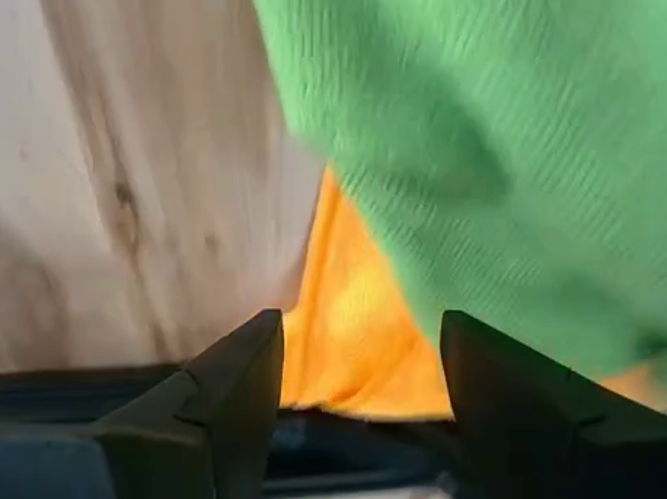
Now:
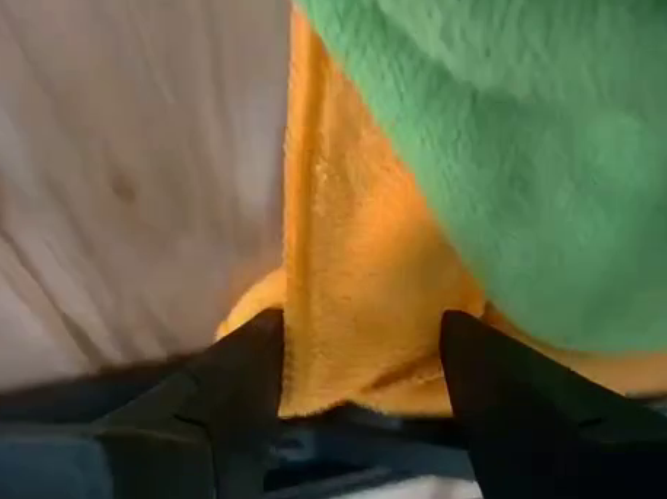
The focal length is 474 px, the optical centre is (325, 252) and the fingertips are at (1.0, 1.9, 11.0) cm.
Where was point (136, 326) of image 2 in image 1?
[195, 334]
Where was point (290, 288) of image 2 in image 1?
[301, 323]
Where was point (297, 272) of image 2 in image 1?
[307, 314]
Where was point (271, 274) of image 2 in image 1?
[292, 311]
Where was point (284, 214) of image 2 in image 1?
[304, 274]
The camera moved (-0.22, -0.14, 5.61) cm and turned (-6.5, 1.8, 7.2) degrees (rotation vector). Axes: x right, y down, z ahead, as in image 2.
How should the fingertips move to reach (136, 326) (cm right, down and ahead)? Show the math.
In image 1: (195, 334)
Lens distortion: small
With the camera's turn undone = (195, 334) rotated by (6.5, -1.8, -7.2) degrees = (189, 296)
Parallax in x = 189 - 136 = 53 px
Pixels from centre = 189 - 325 = -136 px
Depth = (focal length × move right - pixels from centre × move ahead) / parallax = (474 × (-0.22) - (-136) × 5.61) / 53 = (-104.28 - (-762.96)) / 53 = 658.68 / 53 = 12.4 cm
Right of the camera = (x - centre x) × depth / focal length = (136 - 325) × 12.4 / 474 = -4.9 cm
Down from the camera = (y - centre y) × depth / focal length = (326 - 252) × 12.4 / 474 = 1.9 cm
From the fingertips = (right, down, depth) - fingertips = (-4.9, 1.9, 12.4) - (1.0, 1.9, 11.0) = (-5.9, 0.0, 1.4) cm
If I closed now, would that point be between the fingertips? no
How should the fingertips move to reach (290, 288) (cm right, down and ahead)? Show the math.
In image 1: (301, 323)
Lens distortion: small
With the camera's turn undone = (301, 323) rotated by (6.5, -1.8, -7.2) degrees = (292, 272)
Parallax in y = 272 - 288 = -16 px
Pixels from centre = 272 - 252 = 20 px
Depth = (focal length × move down - pixels from centre × move ahead) / parallax = (474 × (-0.14) - 20 × 5.61) / (-16) = (-66.36 - 112.2) / (-16) = -178.56 / (-16) = 11.2 cm
Right of the camera = (x - centre x) × depth / focal length = (290 - 325) × 11.2 / 474 = -0.8 cm
Down from the camera = (y - centre y) × depth / focal length = (288 - 252) × 11.2 / 474 = 0.9 cm
From the fingertips = (right, down, depth) - fingertips = (-0.8, 0.9, 11.2) - (1.0, 1.9, 11.0) = (-1.8, -1.0, 0.2) cm
If I closed now, would that point be between the fingertips? yes
